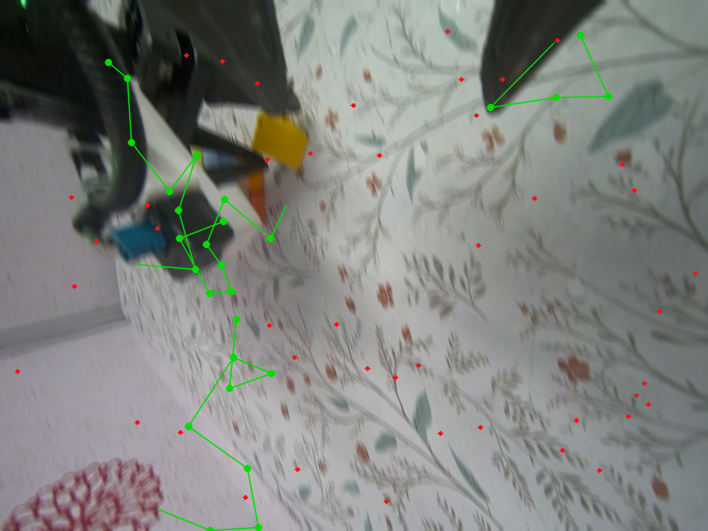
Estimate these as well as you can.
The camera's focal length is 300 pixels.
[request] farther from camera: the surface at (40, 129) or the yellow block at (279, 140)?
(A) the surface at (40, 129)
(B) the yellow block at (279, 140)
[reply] (A)
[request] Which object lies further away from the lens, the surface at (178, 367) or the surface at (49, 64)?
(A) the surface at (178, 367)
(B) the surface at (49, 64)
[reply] (A)
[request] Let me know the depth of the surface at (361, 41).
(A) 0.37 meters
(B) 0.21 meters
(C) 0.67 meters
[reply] (B)
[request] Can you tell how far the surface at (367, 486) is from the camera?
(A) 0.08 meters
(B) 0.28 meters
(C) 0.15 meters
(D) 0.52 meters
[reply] (B)
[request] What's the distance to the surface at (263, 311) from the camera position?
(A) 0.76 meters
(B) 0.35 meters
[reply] (B)
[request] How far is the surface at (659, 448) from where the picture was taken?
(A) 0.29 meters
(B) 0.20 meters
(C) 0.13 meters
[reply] (C)
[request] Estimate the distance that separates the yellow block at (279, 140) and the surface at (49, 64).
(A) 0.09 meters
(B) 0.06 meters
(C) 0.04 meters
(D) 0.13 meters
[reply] (D)
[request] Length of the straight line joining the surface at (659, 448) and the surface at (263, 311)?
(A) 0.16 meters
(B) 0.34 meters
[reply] (B)
